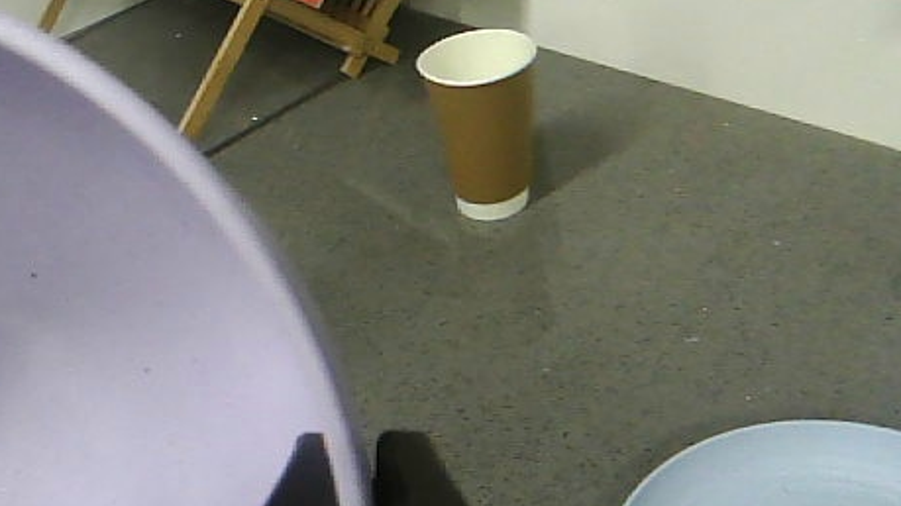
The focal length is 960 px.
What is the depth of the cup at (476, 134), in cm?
75.6
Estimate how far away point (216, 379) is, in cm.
14.4
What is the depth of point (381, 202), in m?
0.823
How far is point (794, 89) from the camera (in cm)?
80.1
